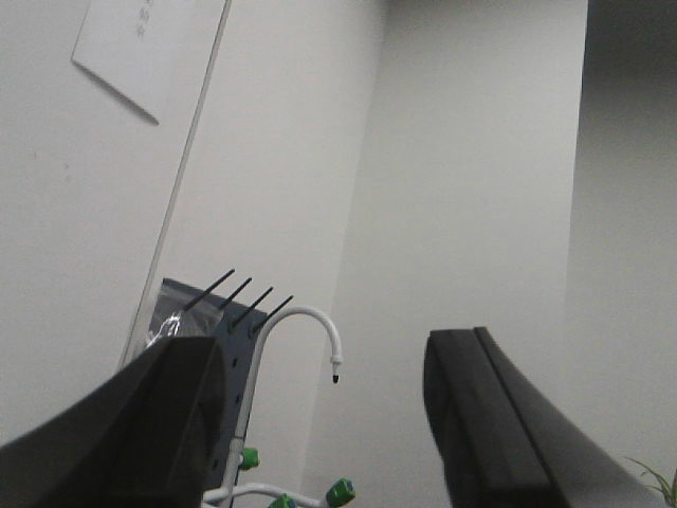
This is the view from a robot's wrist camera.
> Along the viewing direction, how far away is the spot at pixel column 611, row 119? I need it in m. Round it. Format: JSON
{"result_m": 2.5}
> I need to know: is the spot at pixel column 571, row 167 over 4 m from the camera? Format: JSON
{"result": false}
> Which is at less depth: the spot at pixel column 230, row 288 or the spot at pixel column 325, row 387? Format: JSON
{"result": "spot at pixel column 230, row 288"}
